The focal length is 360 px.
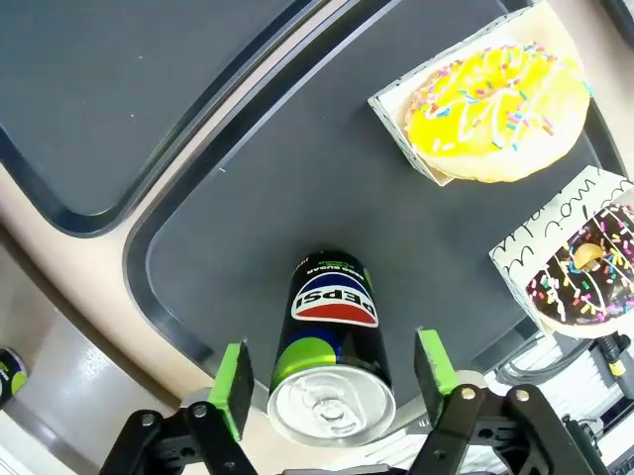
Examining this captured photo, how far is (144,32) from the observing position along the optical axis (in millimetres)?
183

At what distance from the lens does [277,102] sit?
0.658 ft

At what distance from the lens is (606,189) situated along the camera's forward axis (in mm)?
177

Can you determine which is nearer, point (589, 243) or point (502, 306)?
point (589, 243)

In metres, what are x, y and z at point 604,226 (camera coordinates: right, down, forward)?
(0.178, -0.010, 0.171)

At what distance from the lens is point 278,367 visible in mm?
147

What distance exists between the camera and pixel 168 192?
222mm

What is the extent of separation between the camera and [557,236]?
0.621 feet

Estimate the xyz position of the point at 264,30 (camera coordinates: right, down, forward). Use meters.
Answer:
(-0.031, -0.125, 0.184)

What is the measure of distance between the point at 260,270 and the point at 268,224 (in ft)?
0.112

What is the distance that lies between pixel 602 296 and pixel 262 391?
25.8 centimetres

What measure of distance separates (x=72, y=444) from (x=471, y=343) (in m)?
0.495

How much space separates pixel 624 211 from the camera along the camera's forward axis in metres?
0.165

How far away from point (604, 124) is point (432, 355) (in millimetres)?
210

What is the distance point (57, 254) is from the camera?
24.4 cm

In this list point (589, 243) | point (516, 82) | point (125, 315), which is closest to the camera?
point (516, 82)

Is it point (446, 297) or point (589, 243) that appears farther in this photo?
point (446, 297)

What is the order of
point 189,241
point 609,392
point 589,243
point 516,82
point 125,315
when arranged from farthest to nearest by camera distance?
point 609,392, point 125,315, point 189,241, point 589,243, point 516,82

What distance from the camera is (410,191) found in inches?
8.60

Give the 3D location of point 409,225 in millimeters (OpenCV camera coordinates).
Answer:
(60, -11, 227)

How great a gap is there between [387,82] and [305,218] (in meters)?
0.098

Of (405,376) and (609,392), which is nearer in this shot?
(405,376)

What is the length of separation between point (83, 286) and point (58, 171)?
3.81 inches
